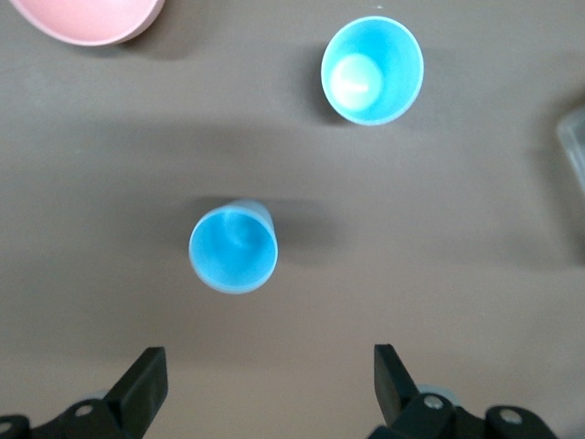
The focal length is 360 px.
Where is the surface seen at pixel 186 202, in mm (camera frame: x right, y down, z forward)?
(-118, -20, 383)

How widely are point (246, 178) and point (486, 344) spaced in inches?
13.62

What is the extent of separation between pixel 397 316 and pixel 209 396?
0.257 metres

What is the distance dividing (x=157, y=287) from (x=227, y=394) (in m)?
0.166

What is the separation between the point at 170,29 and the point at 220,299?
11.34 inches

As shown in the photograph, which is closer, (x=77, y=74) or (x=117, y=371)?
(x=77, y=74)

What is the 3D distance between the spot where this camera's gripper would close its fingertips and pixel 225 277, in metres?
0.176

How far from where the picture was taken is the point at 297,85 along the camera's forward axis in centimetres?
34.9

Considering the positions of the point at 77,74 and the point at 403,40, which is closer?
the point at 403,40

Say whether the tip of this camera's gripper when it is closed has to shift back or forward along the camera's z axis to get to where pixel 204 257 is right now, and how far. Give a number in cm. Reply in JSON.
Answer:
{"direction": "forward", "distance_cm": 16.9}

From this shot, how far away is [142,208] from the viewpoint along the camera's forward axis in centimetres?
38.6

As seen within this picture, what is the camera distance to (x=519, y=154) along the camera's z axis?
36.2cm

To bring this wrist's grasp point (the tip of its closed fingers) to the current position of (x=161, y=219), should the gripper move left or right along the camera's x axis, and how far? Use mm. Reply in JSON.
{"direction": "left", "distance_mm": 136}

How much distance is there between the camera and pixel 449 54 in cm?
33.8

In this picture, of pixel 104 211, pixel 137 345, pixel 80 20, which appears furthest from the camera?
pixel 137 345

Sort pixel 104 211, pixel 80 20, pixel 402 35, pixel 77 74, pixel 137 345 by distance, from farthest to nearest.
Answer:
1. pixel 137 345
2. pixel 104 211
3. pixel 77 74
4. pixel 80 20
5. pixel 402 35

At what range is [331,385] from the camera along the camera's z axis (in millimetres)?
442

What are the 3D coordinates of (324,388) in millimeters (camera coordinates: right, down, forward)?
(37, 211, 444)

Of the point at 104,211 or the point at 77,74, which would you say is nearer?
the point at 77,74

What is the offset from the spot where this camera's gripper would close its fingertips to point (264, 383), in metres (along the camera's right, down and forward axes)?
(-0.027, 0.145, 0.280)

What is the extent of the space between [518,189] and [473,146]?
0.228ft

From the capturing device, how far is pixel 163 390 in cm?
14.5

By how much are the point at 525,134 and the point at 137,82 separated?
0.394m

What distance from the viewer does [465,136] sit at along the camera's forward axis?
358 mm

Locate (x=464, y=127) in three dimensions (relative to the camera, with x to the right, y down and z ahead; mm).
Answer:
(172, -94, 356)

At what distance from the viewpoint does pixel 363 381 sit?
44.0cm

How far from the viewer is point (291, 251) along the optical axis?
0.397m
